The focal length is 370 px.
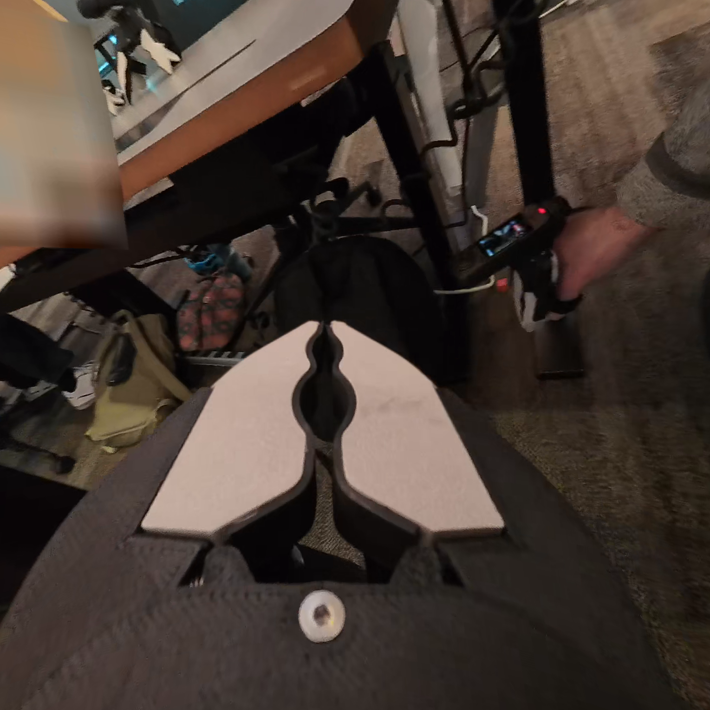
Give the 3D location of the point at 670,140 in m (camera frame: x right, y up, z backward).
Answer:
(0.227, 0.156, -0.294)

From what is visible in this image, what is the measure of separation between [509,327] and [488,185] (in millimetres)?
562

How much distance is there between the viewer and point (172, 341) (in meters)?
1.322

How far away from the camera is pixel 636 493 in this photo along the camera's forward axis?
0.608 m

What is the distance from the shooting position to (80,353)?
6.007ft

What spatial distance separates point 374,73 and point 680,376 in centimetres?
70.3

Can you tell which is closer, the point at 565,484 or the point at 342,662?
the point at 342,662

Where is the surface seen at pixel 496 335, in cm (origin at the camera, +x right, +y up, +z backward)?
(31.2, 4.5, -87.4)

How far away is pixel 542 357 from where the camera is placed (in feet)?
2.526

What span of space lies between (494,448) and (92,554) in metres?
0.076

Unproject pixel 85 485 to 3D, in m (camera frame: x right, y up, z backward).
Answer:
(-0.941, -0.454, -1.221)

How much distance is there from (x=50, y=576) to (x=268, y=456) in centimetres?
3.8

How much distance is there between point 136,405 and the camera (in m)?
1.150

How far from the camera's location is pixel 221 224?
50.2cm

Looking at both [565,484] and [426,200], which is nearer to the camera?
[565,484]

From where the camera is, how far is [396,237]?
1.240m

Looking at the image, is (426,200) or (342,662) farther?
(426,200)

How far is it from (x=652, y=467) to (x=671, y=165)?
19.77 inches

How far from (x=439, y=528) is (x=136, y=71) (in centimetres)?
108.6

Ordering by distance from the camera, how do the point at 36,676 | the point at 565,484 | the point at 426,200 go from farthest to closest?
the point at 426,200
the point at 565,484
the point at 36,676

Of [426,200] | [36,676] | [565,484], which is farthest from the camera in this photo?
[426,200]

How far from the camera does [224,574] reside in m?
0.055

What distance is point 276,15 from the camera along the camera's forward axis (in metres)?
0.473
